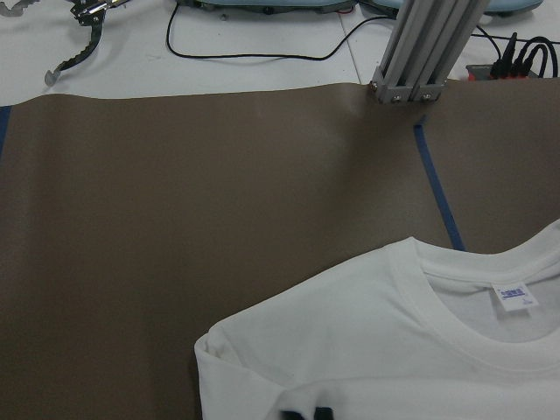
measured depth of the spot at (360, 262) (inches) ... 13.3
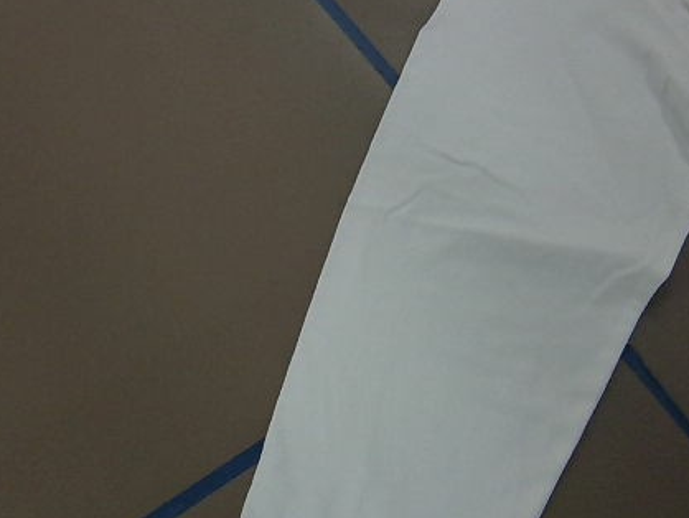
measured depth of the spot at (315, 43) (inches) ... 20.7
